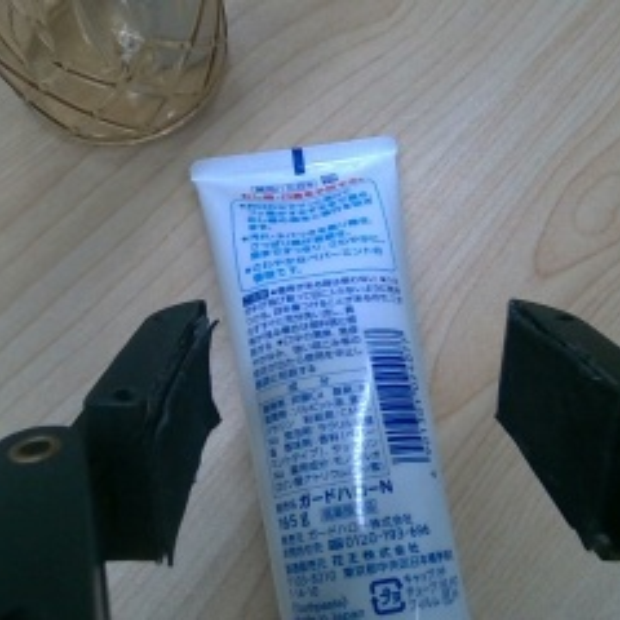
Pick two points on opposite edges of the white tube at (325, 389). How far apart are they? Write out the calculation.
Physical span ≈ 4.3 cm
Edge pixels: (247, 402), (423, 375)
Apparent span = sqrt((423 - 247)^2 + (402 - 375)^2) = 178 px
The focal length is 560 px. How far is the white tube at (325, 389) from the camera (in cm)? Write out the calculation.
Distance from the camera = focal length * physical span / apparent span = 560 * 4.3 / 178 = 13.5 cm
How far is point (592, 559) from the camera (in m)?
0.144
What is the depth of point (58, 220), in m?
0.173
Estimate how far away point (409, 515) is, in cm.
11.9
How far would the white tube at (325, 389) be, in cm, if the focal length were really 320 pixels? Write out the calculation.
Distance from the camera = focal length * physical span / apparent span = 320 * 4.3 / 178 = 7.7 cm
